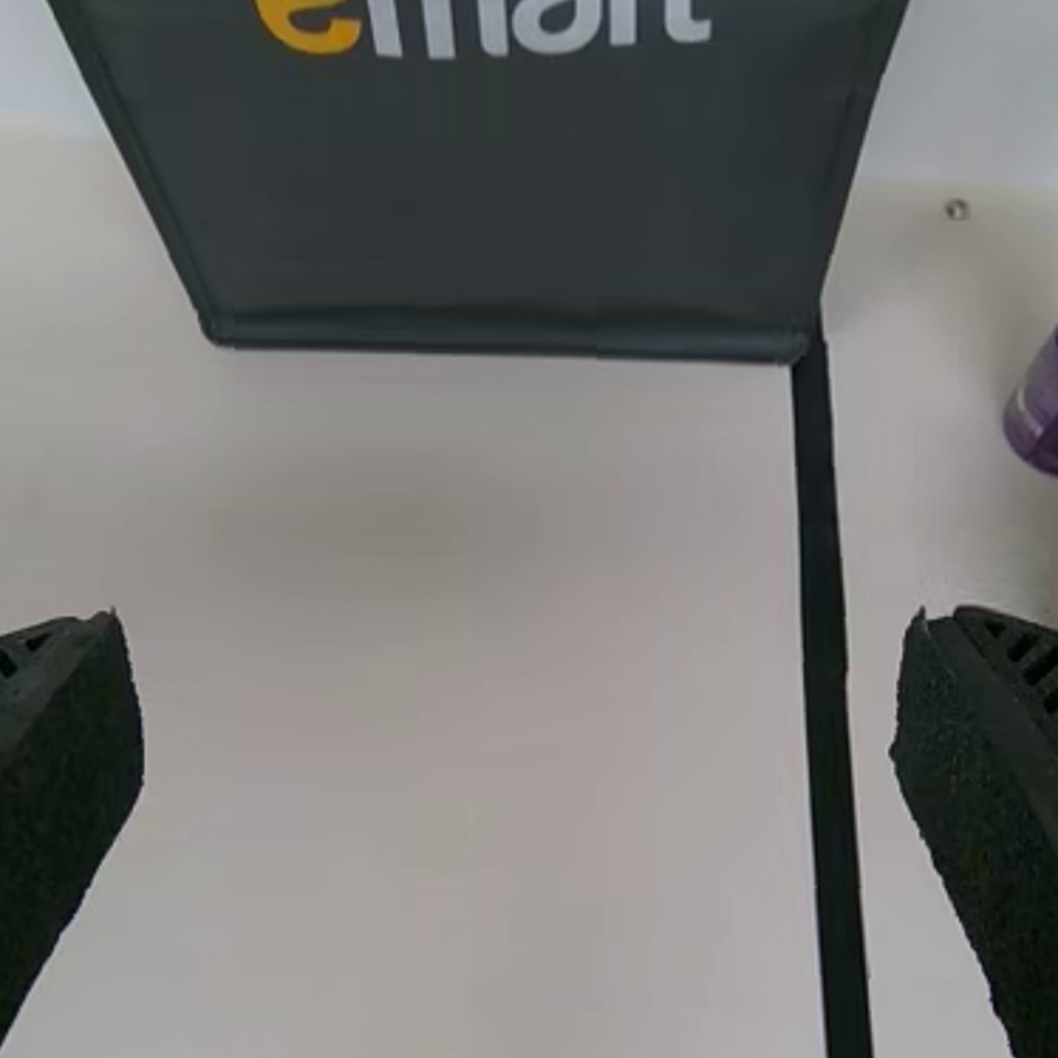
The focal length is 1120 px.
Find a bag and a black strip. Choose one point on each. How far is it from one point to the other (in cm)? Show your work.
Bag: pixel (417, 120), depth ≈ 40.5 cm
Black strip: pixel (813, 431), depth ≈ 53.0 cm
Gap across the image ≈ 19.5 cm
Depth gap = 53.0 − 40.5 = 12.5 cm
Straight-line distance = √(gap across the image² + depth gap²) = √(19.5² + 12.5²) = 23.2 cm
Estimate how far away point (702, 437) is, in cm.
52.5
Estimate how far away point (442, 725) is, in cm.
45.8
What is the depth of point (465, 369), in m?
0.537
